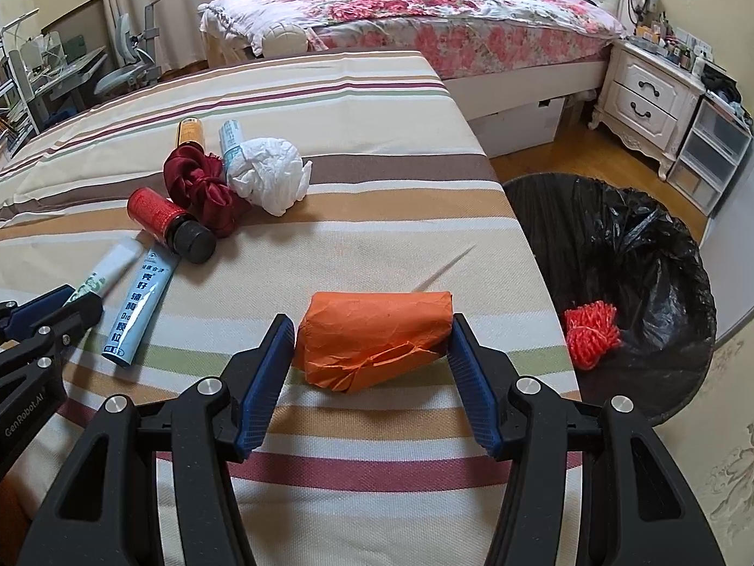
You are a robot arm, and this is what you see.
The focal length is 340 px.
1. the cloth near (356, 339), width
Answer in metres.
0.031 metres
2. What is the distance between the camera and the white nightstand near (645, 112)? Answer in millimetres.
1140 millimetres
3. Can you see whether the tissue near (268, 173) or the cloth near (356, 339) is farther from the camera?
the tissue
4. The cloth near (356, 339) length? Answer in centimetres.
5.0 centimetres
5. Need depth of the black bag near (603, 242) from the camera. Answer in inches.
11.5 inches
